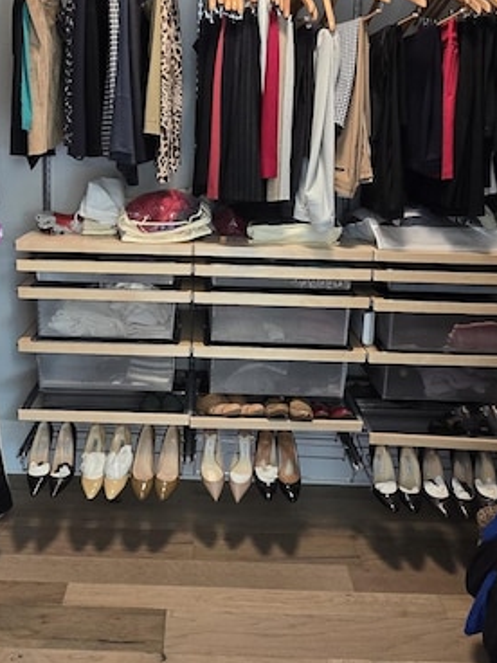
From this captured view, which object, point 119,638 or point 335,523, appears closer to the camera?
point 119,638

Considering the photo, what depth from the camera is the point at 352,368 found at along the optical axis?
2439mm

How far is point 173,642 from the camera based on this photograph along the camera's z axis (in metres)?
1.95

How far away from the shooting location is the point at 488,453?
91.9 inches

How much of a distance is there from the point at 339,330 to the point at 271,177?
0.57m

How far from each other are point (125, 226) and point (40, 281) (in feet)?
1.13

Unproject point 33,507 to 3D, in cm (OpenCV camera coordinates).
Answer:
(-80, 62, 246)

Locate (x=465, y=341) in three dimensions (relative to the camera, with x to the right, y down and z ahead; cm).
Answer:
(68, 1, 212)

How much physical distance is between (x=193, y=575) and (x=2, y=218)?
141 cm

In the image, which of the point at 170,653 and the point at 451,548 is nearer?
the point at 170,653

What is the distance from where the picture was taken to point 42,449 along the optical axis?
220cm

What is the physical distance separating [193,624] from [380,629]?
1.75 feet

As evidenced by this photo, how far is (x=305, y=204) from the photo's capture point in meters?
1.95

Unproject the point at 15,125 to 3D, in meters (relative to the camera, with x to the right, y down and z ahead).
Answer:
(-0.76, -0.67, 1.91)

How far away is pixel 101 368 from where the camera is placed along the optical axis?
220 centimetres

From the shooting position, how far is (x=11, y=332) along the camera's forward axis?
8.13ft

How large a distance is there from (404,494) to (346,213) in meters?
0.96

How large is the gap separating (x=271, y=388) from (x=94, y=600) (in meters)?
0.83

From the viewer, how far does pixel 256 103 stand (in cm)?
180

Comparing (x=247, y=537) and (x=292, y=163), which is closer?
(x=292, y=163)

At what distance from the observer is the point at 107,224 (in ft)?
6.74
